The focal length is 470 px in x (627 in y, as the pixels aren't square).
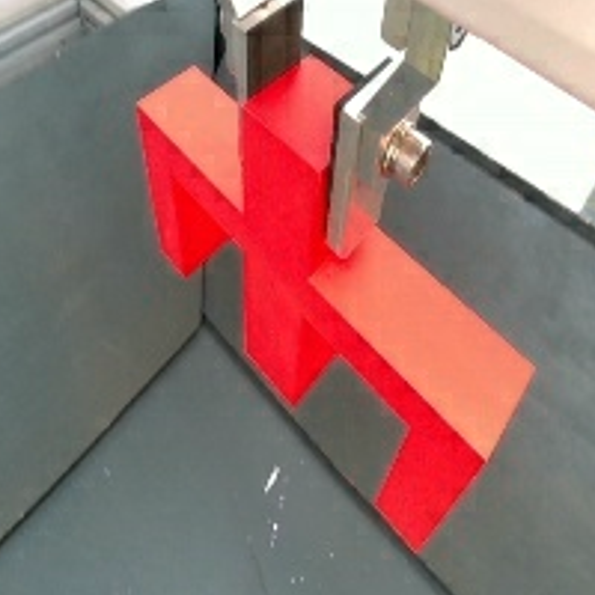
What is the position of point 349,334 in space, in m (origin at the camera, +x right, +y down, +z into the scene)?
(0.016, 0.009, 0.147)

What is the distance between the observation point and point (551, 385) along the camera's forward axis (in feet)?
1.003

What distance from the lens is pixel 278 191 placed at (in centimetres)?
13.9

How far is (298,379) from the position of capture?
0.628 feet

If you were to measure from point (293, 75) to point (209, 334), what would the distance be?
309mm

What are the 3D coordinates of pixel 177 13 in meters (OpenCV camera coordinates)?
(-0.106, -0.188, 0.399)

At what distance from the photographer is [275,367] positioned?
197 millimetres

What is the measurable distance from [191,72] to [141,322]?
0.764ft

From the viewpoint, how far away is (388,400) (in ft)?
0.486

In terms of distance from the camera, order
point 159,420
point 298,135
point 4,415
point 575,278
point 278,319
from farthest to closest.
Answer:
point 159,420
point 4,415
point 575,278
point 278,319
point 298,135

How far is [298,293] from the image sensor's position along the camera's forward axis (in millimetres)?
157

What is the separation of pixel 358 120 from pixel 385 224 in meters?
0.252

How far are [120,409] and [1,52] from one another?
20.93 inches

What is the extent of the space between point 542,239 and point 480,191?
0.148 ft

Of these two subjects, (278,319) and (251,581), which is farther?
(251,581)

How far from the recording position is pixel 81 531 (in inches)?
13.50

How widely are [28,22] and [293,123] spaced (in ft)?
2.420

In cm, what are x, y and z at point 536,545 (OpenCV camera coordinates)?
(15.5, 12.0, 31.0)

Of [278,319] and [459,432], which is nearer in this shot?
[459,432]

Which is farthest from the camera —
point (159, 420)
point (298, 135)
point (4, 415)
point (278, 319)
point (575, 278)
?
point (159, 420)

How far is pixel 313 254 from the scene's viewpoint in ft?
0.475

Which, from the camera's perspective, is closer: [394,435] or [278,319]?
[278,319]

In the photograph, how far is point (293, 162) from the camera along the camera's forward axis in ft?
0.423
